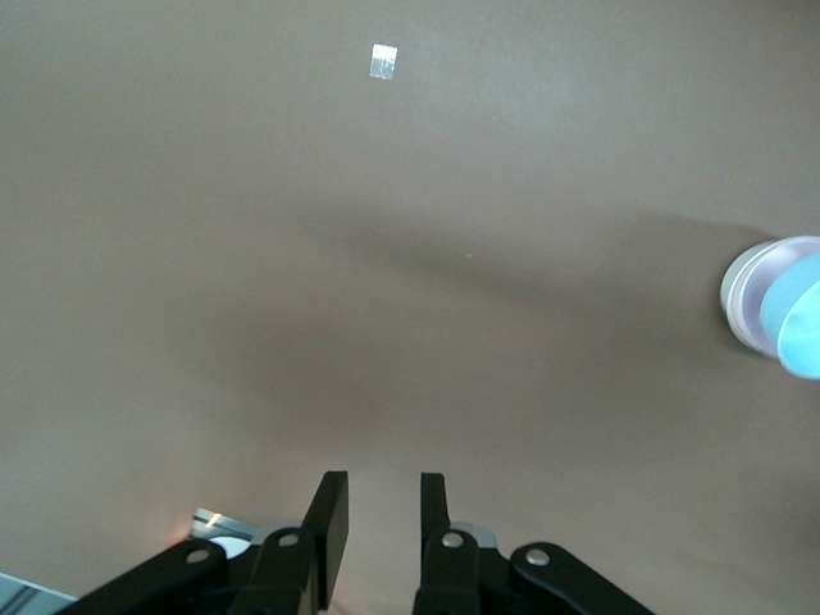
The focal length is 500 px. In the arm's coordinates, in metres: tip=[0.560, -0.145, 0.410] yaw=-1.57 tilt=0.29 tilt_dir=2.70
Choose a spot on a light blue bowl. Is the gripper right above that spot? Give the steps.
Light blue bowl: at (789, 310)
Where the gripper would land: (451, 239)
Gap right in the picture ≈ 0.297 m
Gap up in the picture ≈ -0.034 m
Picture right, in the arm's axes = (cos(yaw), sin(yaw)) = (cos(-1.57), sin(-1.57)) = (0.001, -1.000)
Picture up, in the arm's axes = (-sin(yaw), cos(yaw)) = (1.000, 0.001)
Move = gap right * picture right + gap up * picture up = 0.297 * (0.001, -1.000) + (-0.034) * (1.000, 0.001) = (-0.034, -0.297) m
Target = tip + move = (0.560, -0.145) + (-0.034, -0.297) = (0.526, -0.442) m
Distance to move = sqrt((-0.034)^2 + (-0.297)^2) = 0.299 m
Lined up (within 0.02 m)? 0.299 >= 0.02, so no
